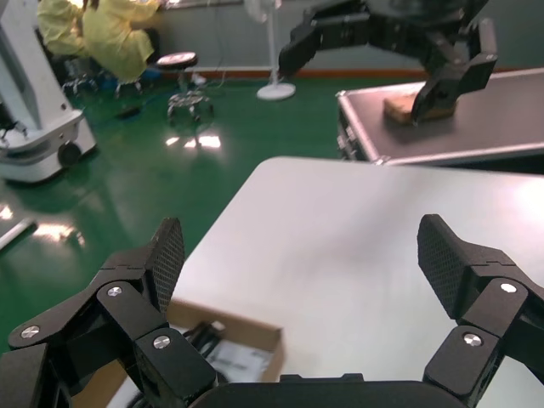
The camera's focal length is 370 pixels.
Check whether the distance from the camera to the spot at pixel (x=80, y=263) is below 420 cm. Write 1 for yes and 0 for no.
1
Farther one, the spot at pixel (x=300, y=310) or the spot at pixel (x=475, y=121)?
spot at pixel (x=475, y=121)
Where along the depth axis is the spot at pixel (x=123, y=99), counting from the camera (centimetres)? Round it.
355
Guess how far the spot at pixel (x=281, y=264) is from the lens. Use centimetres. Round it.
56
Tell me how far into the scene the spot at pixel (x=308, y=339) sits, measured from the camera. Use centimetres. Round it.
46
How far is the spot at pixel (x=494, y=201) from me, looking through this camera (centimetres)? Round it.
66
